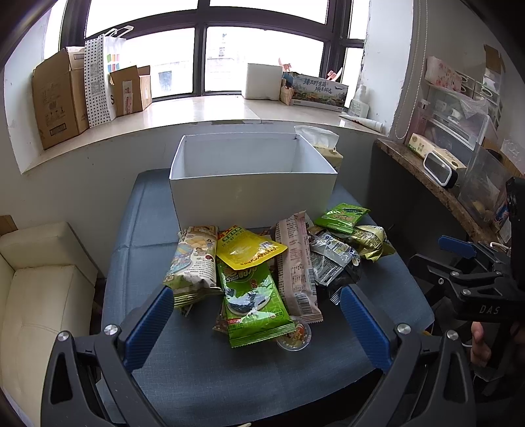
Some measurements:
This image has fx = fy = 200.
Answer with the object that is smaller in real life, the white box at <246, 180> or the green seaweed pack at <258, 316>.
The green seaweed pack.
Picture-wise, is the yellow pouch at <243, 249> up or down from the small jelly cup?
Up.
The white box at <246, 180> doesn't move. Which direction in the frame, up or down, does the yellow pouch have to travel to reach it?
Up.
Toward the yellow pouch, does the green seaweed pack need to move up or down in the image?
Up.
